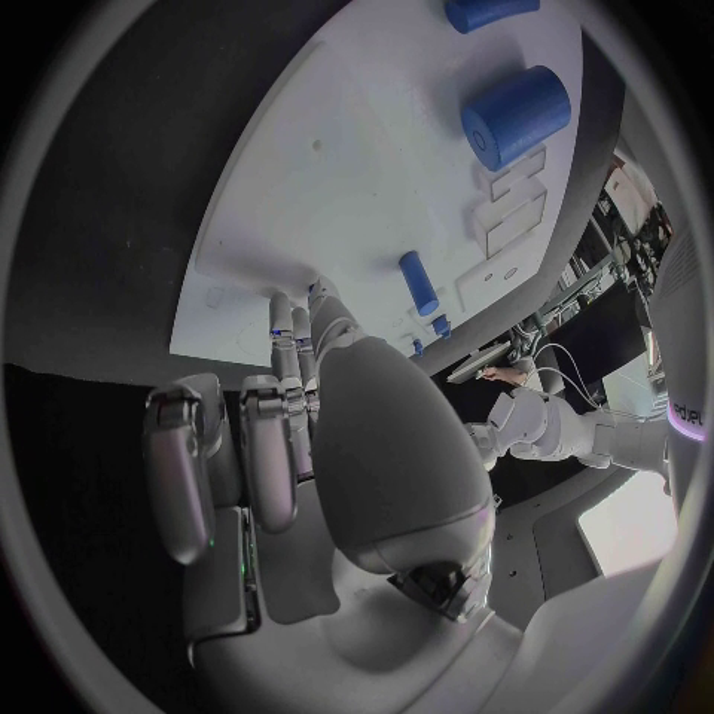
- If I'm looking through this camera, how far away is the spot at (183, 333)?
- 13.7 centimeters
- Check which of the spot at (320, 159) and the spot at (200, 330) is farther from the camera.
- the spot at (200, 330)
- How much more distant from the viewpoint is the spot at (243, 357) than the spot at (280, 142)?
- 13.9 centimeters
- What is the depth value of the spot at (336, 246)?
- 11.6 centimeters
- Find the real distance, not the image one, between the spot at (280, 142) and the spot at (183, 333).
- 15.0 centimeters
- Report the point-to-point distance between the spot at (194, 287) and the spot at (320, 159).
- 10.6 centimeters
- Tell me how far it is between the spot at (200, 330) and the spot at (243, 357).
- 6.1 centimeters
